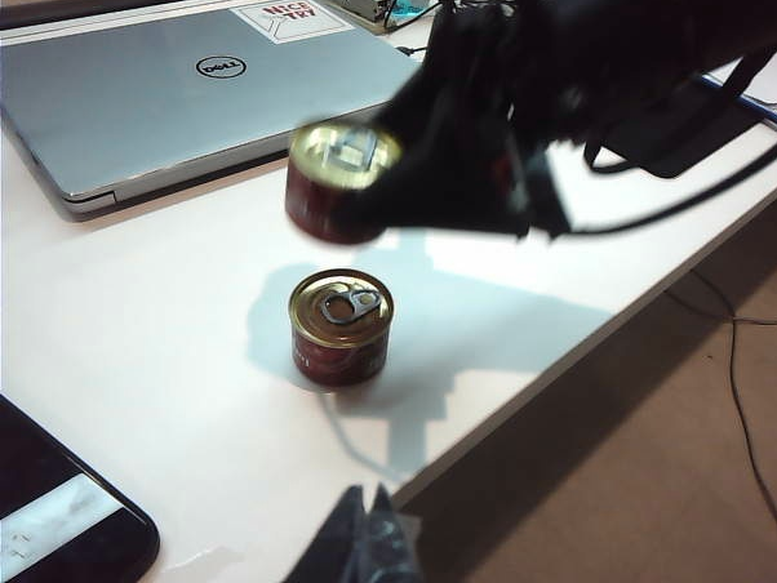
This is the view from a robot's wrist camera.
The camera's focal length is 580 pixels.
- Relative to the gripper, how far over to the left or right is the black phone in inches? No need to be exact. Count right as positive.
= -5
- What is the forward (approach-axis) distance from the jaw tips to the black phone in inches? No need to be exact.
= 4
